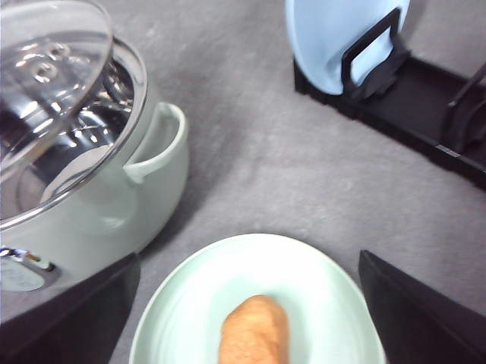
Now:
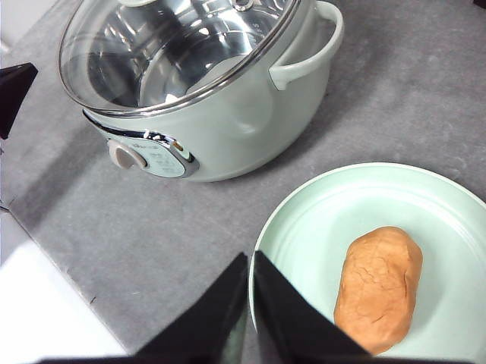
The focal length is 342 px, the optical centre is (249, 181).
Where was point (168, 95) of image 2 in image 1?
[23, 200]
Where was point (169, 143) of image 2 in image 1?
[22, 256]
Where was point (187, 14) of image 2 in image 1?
[36, 116]
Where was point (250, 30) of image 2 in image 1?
[107, 125]
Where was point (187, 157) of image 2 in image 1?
[45, 266]
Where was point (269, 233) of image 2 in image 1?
[147, 328]
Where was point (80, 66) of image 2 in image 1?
out of view
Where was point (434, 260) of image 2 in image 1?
[300, 316]
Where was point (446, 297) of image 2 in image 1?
[315, 349]
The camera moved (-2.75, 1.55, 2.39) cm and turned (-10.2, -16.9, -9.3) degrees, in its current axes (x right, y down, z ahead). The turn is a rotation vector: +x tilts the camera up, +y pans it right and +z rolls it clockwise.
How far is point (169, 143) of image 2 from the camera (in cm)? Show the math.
In image 1: (22, 256)
Lens distortion: small
With the camera's turn undone = (22, 256) rotated by (10.2, 16.9, 9.3) degrees = (145, 164)
Parallax in x = 145 - 169 = -24 px
Pixels from centre = 145 - 249 = -104 px
Depth = (focal length * move right - pixels from centre * move ahead) / parallax = (342 * (-2.75) - (-104) * 2.39) / (-24) = (-940.5 - (-248.56)) / (-24) = -691.94 / (-24) = 28.8 cm
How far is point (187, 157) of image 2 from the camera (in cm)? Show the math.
In image 1: (45, 266)
Lens distortion: small
With the camera's turn undone = (45, 266) rotated by (10.2, 16.9, 9.3) degrees = (162, 175)
Parallax in x = 162 - 187 = -25 px
Pixels from centre = 162 - 249 = -87 px
Depth = (focal length * move right - pixels from centre * move ahead) / parallax = (342 * (-2.75) - (-87) * 2.39) / (-25) = (-940.5 - (-207.93)) / (-25) = -732.57 / (-25) = 29.3 cm
